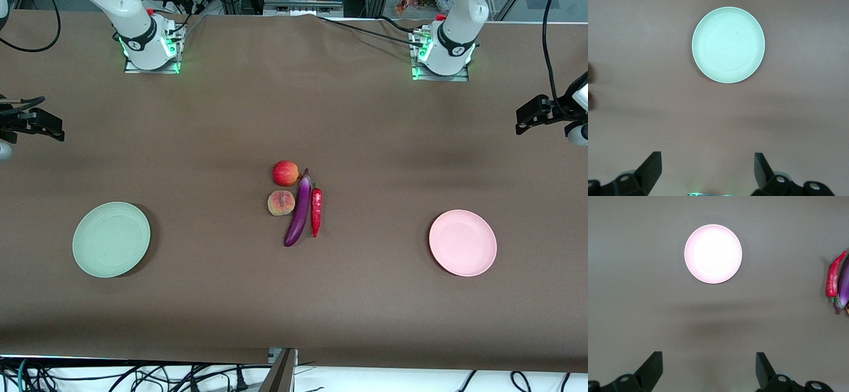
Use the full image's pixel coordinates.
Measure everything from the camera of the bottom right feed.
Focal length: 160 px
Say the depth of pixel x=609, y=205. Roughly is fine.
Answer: 54 centimetres.
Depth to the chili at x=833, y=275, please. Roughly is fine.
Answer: 54 centimetres.
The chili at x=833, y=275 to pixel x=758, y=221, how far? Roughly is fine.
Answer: 32 centimetres.
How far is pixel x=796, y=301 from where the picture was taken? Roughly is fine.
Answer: 59 centimetres.
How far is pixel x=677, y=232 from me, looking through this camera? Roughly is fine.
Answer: 56 centimetres.
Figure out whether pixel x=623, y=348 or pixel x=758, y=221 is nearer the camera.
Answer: Pixel x=758, y=221.
